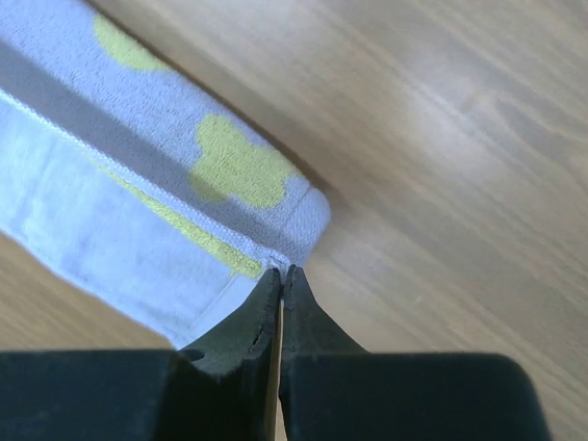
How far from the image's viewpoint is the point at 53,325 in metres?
0.285

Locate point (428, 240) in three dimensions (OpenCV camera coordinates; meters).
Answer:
(0.071, 0.011, 0.217)

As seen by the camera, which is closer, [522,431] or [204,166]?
[522,431]

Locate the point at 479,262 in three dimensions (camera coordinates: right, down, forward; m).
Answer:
(0.098, 0.022, 0.216)

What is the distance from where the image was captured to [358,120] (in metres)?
0.205

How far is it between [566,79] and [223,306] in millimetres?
213

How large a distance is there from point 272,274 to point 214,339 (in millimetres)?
53

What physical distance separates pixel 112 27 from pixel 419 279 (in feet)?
0.685

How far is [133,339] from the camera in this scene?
27.5cm

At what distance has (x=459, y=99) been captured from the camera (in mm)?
194

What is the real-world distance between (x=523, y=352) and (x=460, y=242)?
0.076 m

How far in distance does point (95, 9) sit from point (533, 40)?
0.699 ft

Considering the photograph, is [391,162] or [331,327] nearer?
[331,327]

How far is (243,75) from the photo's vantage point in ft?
0.684

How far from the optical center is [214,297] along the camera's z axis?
249 millimetres

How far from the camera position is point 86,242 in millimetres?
254

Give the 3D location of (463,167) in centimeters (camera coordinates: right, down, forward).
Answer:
(8.4, -2.6, 20.3)

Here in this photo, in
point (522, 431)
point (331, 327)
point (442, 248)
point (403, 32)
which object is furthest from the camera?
point (442, 248)

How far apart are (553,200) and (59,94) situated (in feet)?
0.843

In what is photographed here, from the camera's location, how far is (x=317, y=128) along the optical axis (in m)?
0.210

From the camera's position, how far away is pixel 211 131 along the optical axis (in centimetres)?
21.3

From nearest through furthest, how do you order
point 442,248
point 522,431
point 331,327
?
point 522,431 → point 331,327 → point 442,248
